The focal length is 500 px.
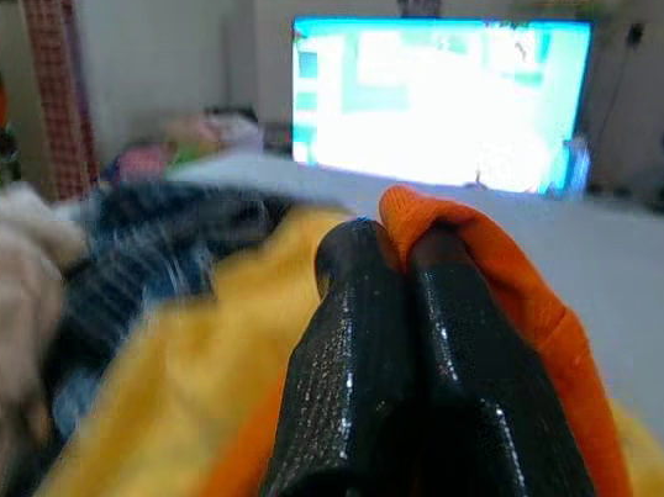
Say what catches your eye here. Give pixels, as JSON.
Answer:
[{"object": "bright screen", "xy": [443, 98]}]

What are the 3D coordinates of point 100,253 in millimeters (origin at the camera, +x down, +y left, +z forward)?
(2, 113, 251)

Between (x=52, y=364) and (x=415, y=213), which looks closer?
(x=415, y=213)

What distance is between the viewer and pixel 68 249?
24.6 cm

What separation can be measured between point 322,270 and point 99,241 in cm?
20.9

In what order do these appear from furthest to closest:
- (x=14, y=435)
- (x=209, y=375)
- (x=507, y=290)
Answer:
(x=14, y=435) → (x=209, y=375) → (x=507, y=290)

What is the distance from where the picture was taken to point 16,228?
229 millimetres

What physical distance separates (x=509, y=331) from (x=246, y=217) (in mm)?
240

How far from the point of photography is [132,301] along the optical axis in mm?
231

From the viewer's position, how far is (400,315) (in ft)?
0.22

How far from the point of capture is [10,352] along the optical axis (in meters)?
0.22

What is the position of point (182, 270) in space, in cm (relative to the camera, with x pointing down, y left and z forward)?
(1.0, 7.0, 23.7)

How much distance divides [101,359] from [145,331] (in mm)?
78

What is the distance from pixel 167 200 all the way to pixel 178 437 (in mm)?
199

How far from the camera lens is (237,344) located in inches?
5.90

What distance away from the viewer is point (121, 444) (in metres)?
0.15

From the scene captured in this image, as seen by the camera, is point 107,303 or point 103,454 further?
point 107,303

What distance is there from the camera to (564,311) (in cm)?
8.4
